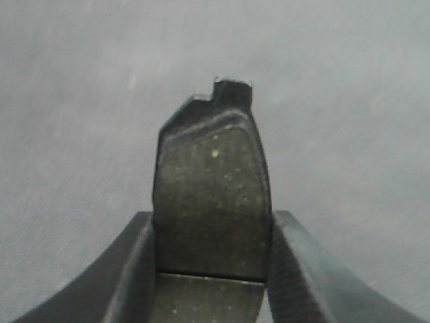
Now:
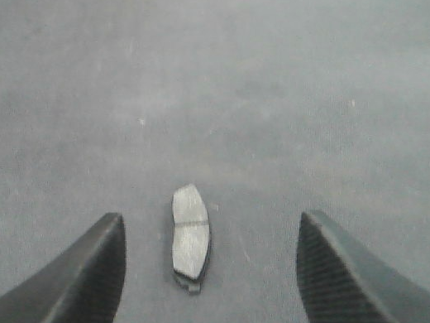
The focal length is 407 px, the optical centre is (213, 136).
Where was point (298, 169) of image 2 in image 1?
[307, 170]
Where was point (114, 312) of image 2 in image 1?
on the gripper
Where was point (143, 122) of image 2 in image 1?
[133, 84]
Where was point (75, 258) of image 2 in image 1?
on the gripper
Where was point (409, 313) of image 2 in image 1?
on the gripper
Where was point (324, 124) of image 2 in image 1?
[342, 120]
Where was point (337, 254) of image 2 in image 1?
on the gripper
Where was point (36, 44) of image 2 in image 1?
out of view
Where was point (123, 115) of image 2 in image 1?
[111, 71]
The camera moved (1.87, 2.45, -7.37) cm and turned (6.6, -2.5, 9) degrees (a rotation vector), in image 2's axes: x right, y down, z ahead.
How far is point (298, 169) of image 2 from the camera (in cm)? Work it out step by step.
In image 1: (307, 170)
Lens distortion: small
Corrected for the turn = (307, 170) rotated by (-6.6, 2.5, -9) degrees = (335, 201)
Shift in x = 335 - 298 = 37 px
Pixels from centre = 335 - 213 = 122 px
Depth = (focal length * move right - pixels from centre * move ahead) / shift = (407 * 1.87 - 122 * (-7.37)) / 37 = (761.09 - (-899.14)) / 37 = 1660.23 / 37 = 44.9 cm
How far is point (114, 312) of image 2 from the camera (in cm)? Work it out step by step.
In image 1: it moves with the camera, so can't triangulate
Depth by eye ≈ 10.6 cm
